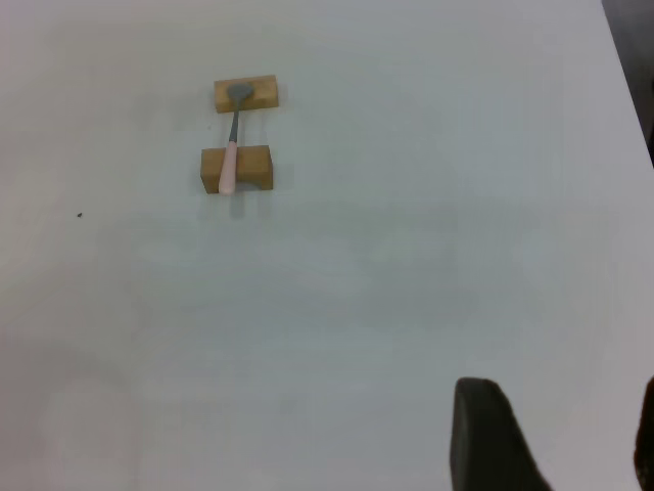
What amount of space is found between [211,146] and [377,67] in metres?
0.207

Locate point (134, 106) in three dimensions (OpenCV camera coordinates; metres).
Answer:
(-0.199, -0.153, 0.666)

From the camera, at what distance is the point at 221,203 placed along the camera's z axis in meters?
0.601

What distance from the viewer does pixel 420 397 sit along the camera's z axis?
50.1 centimetres

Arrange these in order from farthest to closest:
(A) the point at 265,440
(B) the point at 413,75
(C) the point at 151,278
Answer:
1. (B) the point at 413,75
2. (C) the point at 151,278
3. (A) the point at 265,440

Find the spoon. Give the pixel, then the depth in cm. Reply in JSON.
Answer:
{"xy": [232, 153], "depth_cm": 56.0}

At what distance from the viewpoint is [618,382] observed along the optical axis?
504 millimetres

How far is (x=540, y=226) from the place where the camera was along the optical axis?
1.902 feet

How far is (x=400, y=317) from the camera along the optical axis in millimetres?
537

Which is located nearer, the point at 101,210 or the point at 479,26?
the point at 101,210

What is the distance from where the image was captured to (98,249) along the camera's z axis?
1.895 ft

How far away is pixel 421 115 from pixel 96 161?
1.103ft

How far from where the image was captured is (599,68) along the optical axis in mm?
682

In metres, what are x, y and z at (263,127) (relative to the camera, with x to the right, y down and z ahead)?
(-0.061, -0.129, 0.650)

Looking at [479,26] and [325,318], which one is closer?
[325,318]

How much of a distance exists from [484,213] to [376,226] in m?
0.103

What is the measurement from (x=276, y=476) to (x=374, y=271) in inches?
7.60

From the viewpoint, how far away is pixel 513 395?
50.0cm
